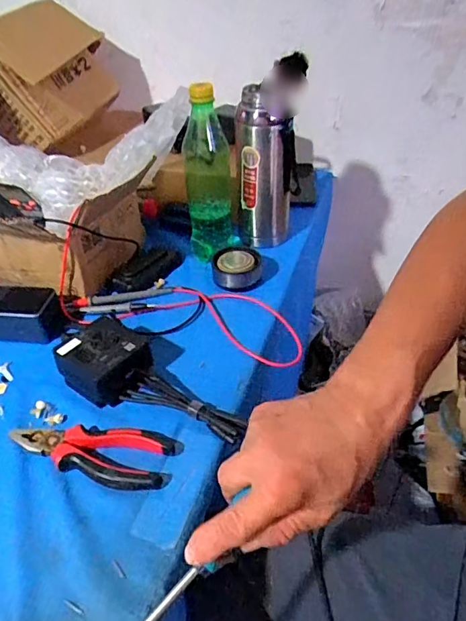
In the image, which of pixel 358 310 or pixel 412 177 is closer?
pixel 412 177

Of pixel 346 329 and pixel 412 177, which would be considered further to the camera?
pixel 346 329

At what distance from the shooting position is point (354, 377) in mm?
336

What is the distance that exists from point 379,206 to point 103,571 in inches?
33.13

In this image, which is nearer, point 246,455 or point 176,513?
point 246,455

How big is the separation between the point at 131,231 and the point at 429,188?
0.590 m

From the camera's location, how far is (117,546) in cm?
39.1

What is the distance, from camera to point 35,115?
770 mm

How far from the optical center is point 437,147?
87.8cm

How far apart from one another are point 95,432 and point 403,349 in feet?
0.987

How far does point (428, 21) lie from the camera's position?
795 mm

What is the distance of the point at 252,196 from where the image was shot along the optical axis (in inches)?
26.98

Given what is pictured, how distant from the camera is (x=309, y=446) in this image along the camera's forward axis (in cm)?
30.1

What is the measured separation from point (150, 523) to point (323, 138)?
747mm

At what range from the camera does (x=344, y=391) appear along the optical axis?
1.083 ft

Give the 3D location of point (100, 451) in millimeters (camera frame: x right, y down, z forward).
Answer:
(-127, 135, 460)

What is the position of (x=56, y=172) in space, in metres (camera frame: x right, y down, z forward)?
(-0.260, -0.204, 0.710)

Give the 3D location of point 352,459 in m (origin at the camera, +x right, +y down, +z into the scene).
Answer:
(0.075, 0.094, 0.303)

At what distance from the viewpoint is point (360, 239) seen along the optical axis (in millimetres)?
1013

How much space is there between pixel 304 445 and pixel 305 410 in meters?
0.027

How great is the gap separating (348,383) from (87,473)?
0.826 feet

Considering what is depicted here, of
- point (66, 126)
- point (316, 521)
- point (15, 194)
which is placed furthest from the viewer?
point (66, 126)

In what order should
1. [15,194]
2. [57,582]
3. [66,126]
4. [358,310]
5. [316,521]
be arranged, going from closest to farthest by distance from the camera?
[316,521], [57,582], [15,194], [66,126], [358,310]
